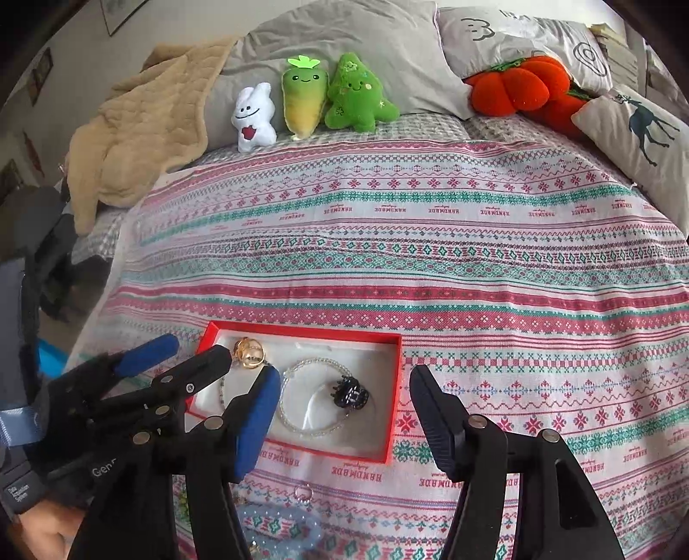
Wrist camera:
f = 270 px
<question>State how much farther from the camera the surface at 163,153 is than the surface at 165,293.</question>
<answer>10.6 inches</answer>
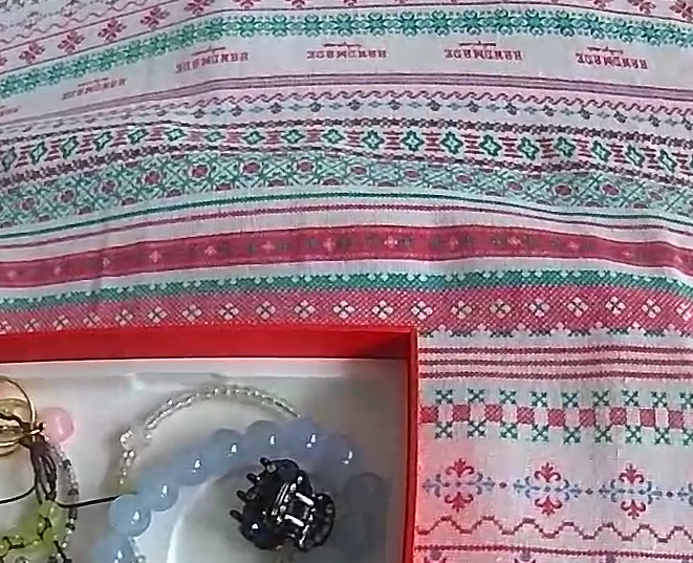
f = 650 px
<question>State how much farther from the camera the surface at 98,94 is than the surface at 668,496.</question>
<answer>5.9 inches</answer>
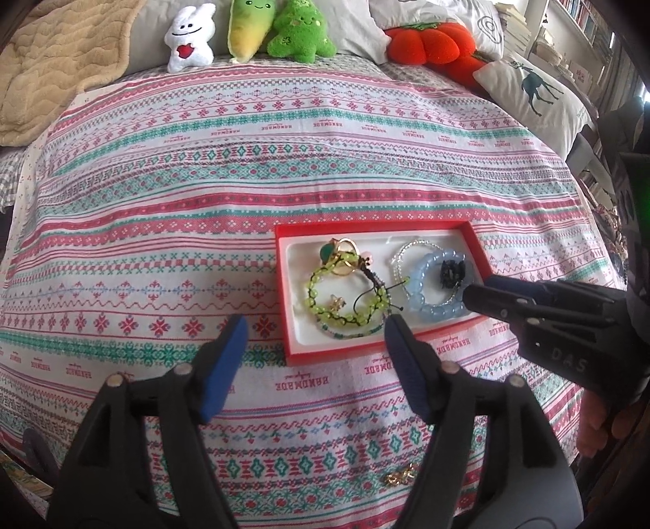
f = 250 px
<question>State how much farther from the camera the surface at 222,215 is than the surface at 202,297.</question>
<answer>1.5 inches</answer>
